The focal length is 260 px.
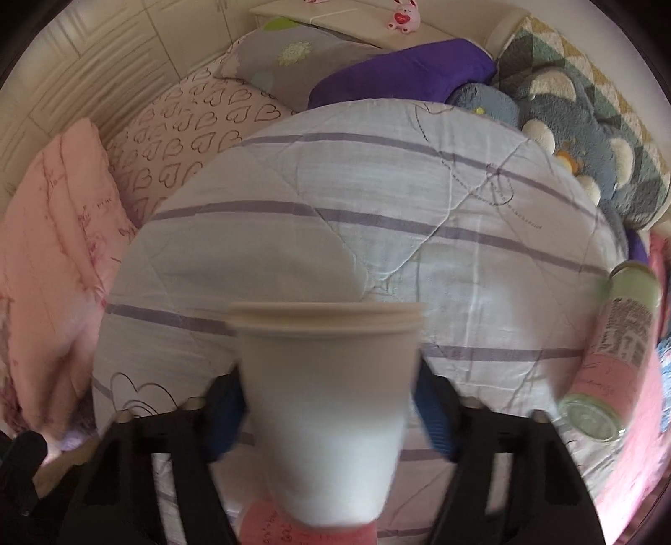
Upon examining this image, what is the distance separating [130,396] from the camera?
0.116 m

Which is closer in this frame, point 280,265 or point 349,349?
point 349,349

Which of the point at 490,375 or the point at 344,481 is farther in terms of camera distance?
the point at 490,375

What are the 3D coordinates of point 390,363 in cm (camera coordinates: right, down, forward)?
(1.8, 2.3, 7.6)

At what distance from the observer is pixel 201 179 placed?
150 mm

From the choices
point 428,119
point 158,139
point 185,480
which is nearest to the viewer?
point 185,480

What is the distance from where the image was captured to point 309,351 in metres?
0.071

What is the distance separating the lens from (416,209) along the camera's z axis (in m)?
0.139

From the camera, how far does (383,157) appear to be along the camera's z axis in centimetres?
14.6

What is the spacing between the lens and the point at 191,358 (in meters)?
0.122

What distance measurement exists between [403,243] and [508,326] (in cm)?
8.2

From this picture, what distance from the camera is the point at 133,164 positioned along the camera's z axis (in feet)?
2.124

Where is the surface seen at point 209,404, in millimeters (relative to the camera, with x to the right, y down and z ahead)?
(-42, 40, 75)

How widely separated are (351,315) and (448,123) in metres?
0.178

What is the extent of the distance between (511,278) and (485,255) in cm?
2.3

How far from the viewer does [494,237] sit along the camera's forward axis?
136 mm

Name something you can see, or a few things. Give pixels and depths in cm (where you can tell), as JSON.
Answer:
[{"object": "white paper cup", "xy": [327, 394], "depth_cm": 7.3}, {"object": "striped quilt", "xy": [378, 209], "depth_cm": 13.8}, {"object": "pink cup", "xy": [306, 533]}]
